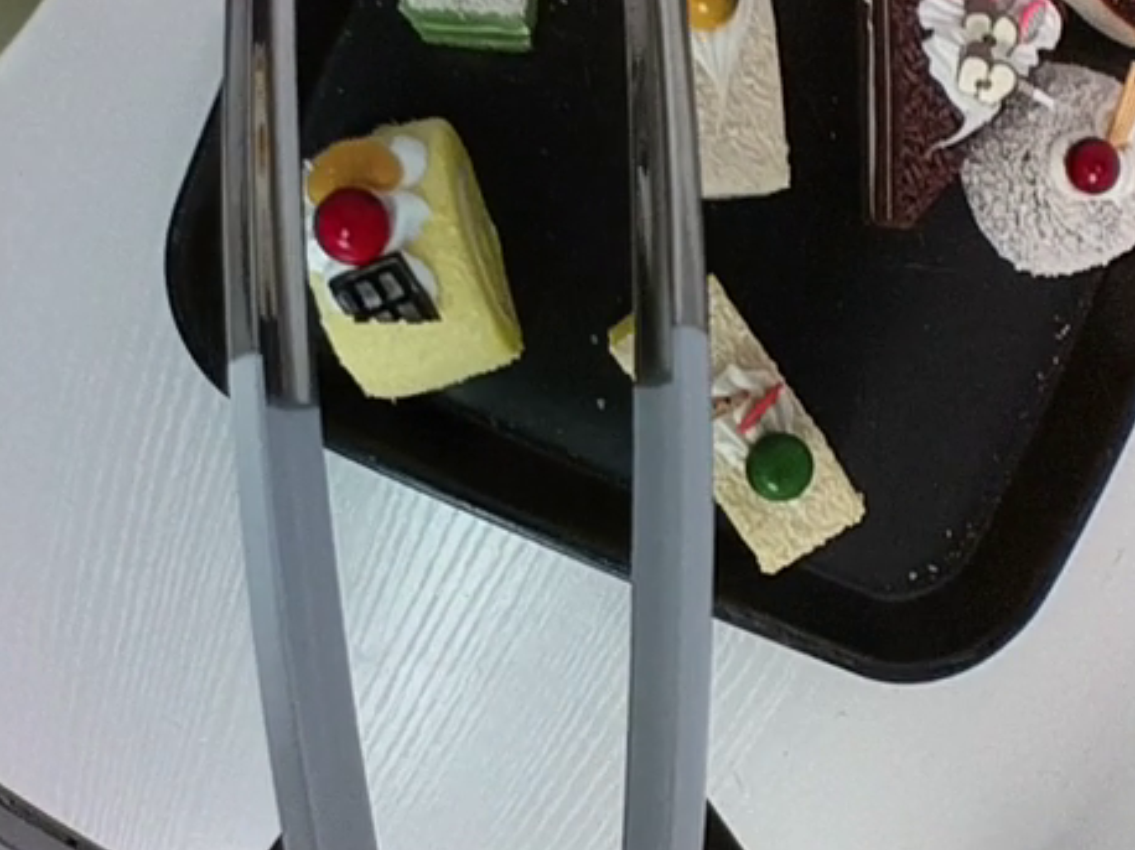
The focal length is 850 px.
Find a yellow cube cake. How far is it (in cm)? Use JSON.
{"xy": [417, 283], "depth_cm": 16.0}
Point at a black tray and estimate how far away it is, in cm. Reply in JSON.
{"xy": [925, 633], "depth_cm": 20.4}
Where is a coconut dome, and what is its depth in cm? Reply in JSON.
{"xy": [1061, 187], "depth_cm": 16.4}
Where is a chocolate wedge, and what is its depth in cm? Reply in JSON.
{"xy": [952, 73], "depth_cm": 15.9}
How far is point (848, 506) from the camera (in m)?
0.179
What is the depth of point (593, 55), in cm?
19.8
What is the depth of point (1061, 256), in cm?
17.8
